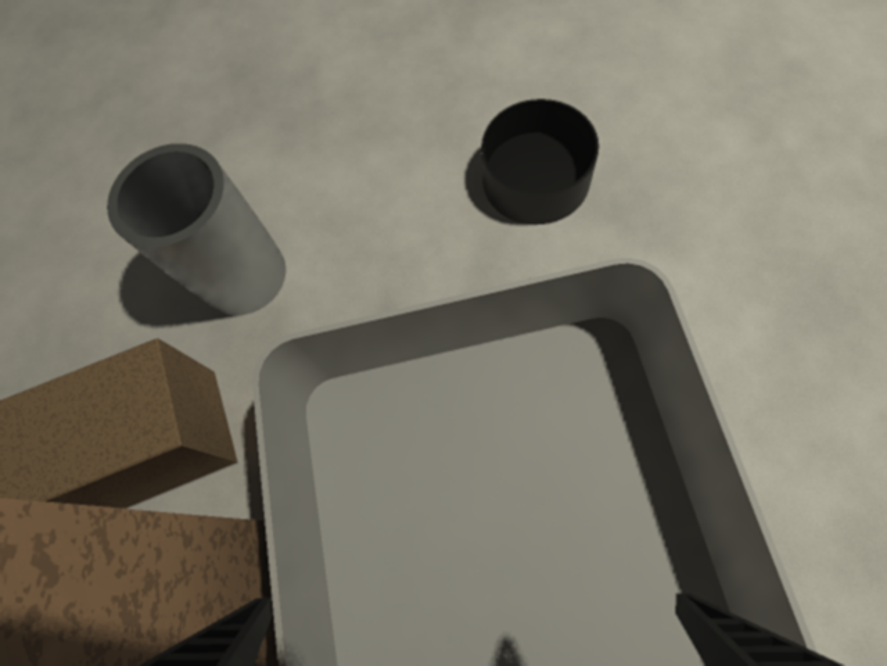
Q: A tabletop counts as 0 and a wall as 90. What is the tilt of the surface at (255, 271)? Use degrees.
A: 89
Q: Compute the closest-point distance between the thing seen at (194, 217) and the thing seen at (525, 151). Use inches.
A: 4.5
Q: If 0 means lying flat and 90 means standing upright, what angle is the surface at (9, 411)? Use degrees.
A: 0
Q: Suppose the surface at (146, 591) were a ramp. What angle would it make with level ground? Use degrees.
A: 90
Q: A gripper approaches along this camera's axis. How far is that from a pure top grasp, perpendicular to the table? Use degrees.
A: 21
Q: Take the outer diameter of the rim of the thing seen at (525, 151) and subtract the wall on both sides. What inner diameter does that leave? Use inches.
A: 2.2
